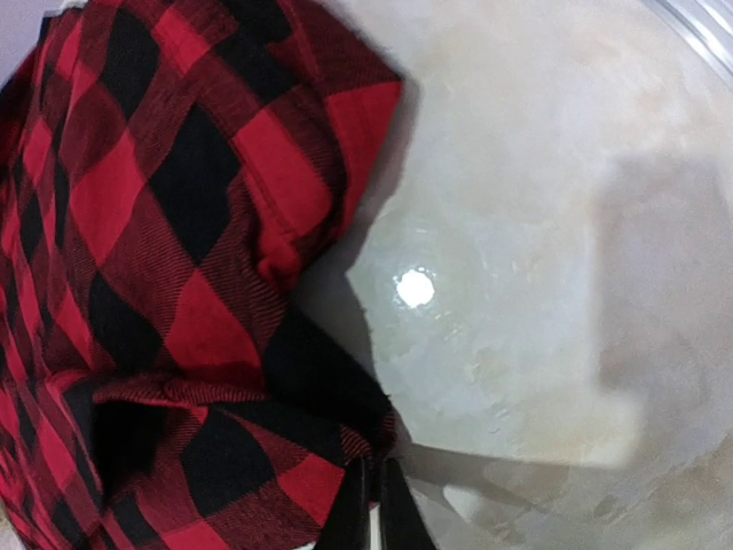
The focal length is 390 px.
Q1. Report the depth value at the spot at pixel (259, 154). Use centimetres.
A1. 9.3 centimetres

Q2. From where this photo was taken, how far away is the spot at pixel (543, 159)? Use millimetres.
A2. 83 millimetres

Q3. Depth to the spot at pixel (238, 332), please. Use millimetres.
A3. 105 millimetres

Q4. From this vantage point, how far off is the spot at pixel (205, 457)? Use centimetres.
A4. 11.2 centimetres

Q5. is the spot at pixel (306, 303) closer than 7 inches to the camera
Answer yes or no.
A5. Yes

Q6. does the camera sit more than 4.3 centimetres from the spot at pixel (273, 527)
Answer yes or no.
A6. Yes

